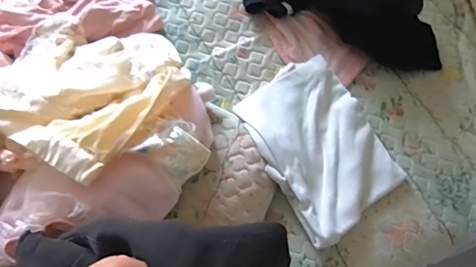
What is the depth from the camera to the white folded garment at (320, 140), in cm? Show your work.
Edge pixels: (266, 83), (358, 222)
Real size across the line of sight ≈ 33.0 cm
Size in the image = √((358 − 266)² + (222 − 83)²) = 167 px
Focal length ≈ 390 px
Distance from the camera = focal length × real size / size in the image = 390 × 33.0 / 167 = 77.1 cm
